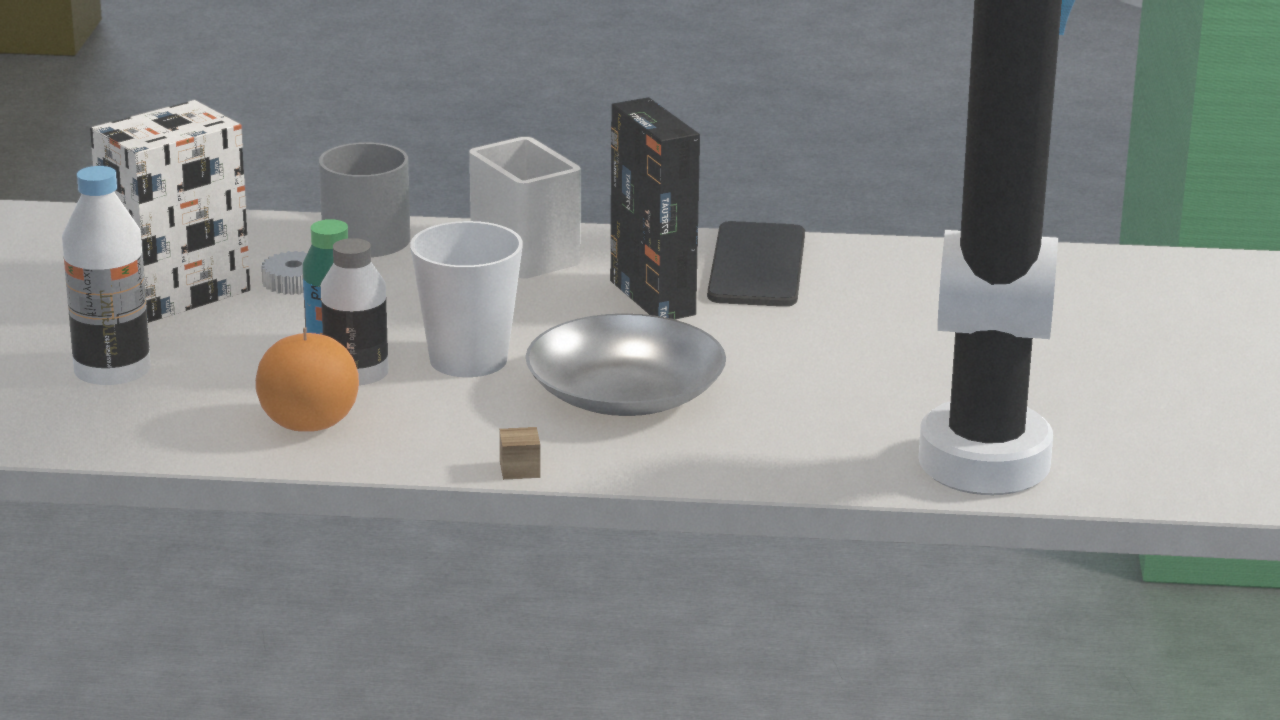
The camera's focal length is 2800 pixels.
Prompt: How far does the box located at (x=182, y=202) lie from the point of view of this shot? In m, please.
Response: 2.33 m

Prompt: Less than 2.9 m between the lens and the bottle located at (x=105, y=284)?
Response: yes

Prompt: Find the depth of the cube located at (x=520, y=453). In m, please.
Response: 2.11 m

